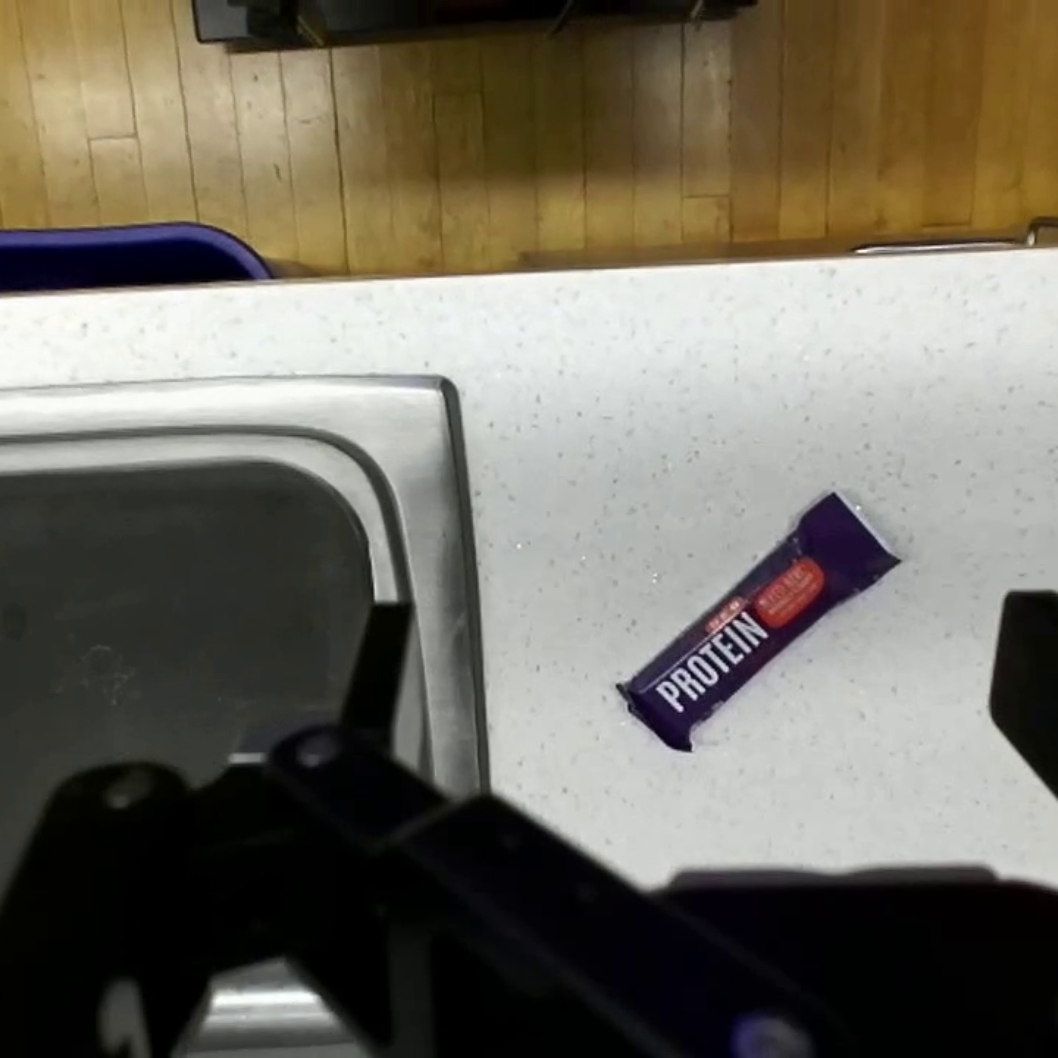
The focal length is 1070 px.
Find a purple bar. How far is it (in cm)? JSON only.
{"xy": [830, 556], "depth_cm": 49.0}
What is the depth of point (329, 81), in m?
1.258
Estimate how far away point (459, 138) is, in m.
1.275
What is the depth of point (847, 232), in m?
1.300
